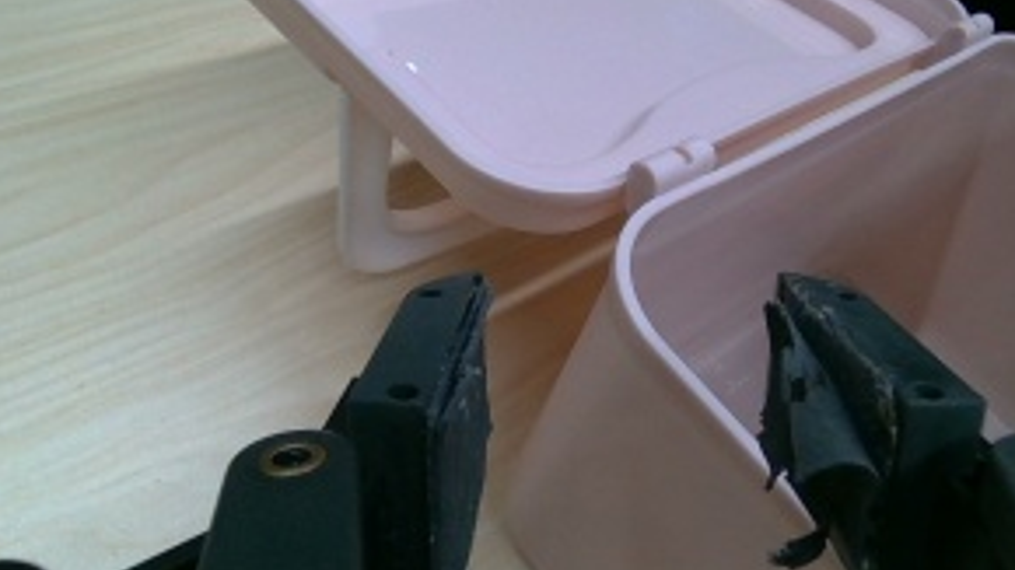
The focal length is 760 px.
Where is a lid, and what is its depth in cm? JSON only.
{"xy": [575, 26], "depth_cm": 25.4}
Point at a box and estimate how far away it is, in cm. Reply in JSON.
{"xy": [624, 43], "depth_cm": 25.3}
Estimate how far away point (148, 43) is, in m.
0.32
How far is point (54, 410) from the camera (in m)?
0.22
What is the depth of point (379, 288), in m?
0.28
